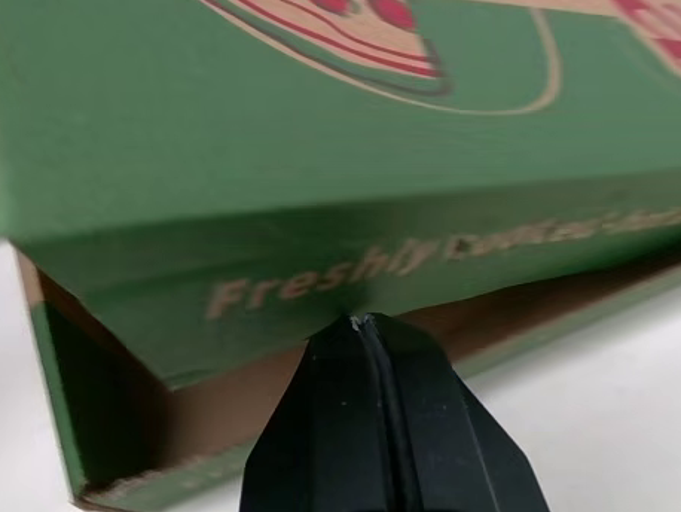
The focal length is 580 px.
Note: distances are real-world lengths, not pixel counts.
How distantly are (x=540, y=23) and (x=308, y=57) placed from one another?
65mm

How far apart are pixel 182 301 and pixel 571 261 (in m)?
0.102

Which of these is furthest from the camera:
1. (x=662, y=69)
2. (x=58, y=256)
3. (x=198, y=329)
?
(x=662, y=69)

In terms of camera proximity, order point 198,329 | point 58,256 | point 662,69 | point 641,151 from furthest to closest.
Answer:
1. point 662,69
2. point 641,151
3. point 198,329
4. point 58,256

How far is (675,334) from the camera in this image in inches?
6.95

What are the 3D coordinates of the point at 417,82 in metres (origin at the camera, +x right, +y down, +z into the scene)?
(0.012, -0.026, 0.090)

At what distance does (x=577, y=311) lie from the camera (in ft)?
0.528

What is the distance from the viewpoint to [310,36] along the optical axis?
87 mm

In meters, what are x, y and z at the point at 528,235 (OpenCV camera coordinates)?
(0.034, -0.004, 0.109)

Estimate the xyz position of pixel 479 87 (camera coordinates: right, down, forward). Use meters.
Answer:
(0.023, -0.028, 0.097)

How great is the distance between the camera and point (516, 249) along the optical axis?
0.113 metres

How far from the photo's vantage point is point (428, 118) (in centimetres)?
8.5

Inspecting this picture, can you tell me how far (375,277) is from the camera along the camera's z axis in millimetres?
92

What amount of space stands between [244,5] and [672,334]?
157 mm

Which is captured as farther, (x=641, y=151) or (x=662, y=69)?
(x=662, y=69)

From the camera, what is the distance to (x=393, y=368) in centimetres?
7.9

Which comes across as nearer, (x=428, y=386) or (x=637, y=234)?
(x=428, y=386)

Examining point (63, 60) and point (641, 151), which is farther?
point (641, 151)

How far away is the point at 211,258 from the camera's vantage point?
6.5 cm

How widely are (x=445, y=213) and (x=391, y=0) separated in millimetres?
46

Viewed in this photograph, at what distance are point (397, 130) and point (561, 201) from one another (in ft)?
0.118

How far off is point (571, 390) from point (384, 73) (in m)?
0.121

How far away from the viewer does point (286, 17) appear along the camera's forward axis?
8.8cm
